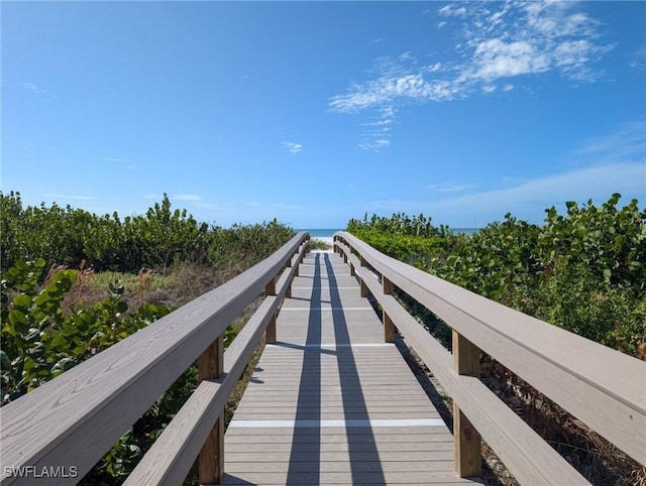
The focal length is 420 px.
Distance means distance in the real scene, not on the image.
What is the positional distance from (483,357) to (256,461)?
2179 mm

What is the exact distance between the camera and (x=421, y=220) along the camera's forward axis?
15562 millimetres

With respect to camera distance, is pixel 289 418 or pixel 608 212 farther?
pixel 608 212

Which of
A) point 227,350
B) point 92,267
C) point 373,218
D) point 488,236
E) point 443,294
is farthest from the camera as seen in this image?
point 373,218

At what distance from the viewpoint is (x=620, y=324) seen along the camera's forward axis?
3.13 metres

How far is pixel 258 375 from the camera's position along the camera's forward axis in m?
3.73

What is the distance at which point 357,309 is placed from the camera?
644 centimetres

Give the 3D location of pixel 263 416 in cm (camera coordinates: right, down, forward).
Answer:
(-41, 121, 296)

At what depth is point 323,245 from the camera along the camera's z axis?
2581cm

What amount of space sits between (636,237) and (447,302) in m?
3.26

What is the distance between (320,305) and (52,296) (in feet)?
14.7

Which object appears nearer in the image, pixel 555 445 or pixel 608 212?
pixel 555 445

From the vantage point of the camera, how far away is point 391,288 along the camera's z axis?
445cm

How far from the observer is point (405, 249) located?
27.3 feet

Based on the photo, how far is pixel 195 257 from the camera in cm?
1155

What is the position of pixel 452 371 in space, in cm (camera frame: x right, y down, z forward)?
(62, 62, 203)

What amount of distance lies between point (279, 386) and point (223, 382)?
159cm

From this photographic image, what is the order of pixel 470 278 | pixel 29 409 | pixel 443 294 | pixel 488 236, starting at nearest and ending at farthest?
pixel 29 409 < pixel 443 294 < pixel 470 278 < pixel 488 236

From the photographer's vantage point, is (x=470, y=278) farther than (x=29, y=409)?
Yes

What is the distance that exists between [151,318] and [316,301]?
14.2ft

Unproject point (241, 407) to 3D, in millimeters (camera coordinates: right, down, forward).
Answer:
(-596, 1210, 3105)

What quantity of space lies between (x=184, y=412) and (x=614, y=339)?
2.99 m

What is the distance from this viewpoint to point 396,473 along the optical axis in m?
2.28
